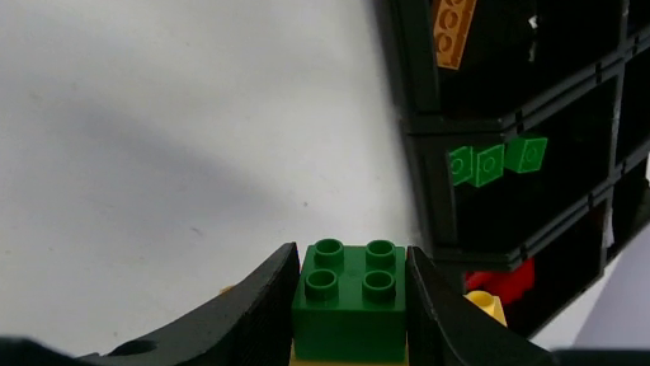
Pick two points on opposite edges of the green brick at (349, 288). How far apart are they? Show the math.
Real size ≈ 3.4 cm
Opposite edges: (349, 247), (349, 361)
Apparent size = 361 - 247 = 114 px
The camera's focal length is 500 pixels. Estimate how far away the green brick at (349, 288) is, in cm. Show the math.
Distance = focal length × real size / apparent size = 500 × 3.4 / 114 = 14.9 cm
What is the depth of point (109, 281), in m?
0.28
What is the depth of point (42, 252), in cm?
25.4
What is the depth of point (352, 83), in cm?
33.7
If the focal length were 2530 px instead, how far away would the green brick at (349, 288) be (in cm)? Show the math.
Distance = focal length × real size / apparent size = 2530 × 3.4 / 114 = 75.5 cm
